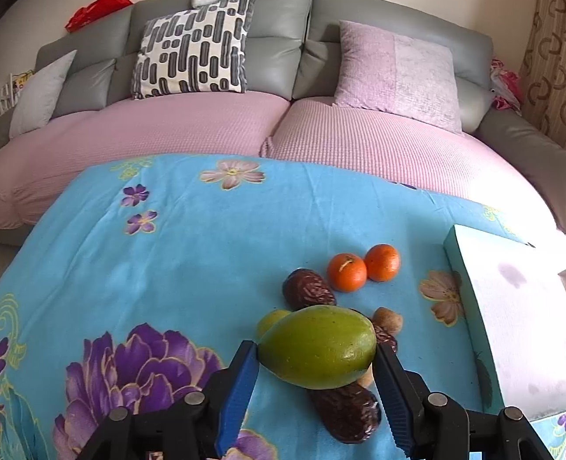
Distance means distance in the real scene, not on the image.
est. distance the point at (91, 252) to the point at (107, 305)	8.2 cm.
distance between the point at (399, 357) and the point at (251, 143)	45.6 cm.
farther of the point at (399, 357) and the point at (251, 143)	The point at (251, 143).
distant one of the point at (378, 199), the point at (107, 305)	The point at (378, 199).
